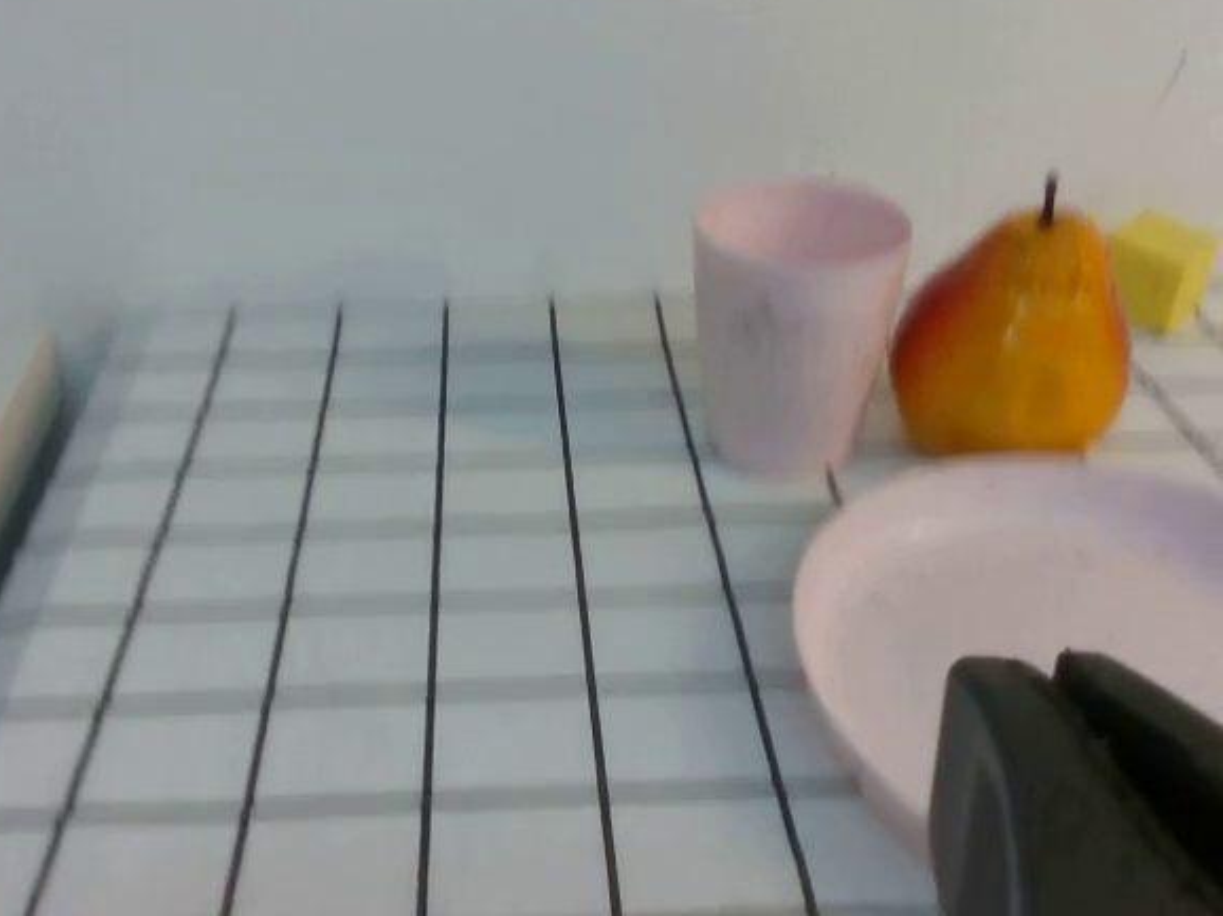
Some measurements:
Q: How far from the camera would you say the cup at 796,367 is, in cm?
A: ~45.4 cm
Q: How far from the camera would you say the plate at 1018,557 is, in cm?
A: ~43.0 cm
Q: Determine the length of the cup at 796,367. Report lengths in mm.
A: ~116 mm
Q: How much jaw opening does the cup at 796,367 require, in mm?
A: ~68 mm
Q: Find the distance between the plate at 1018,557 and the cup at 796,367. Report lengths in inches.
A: ~3.8 in
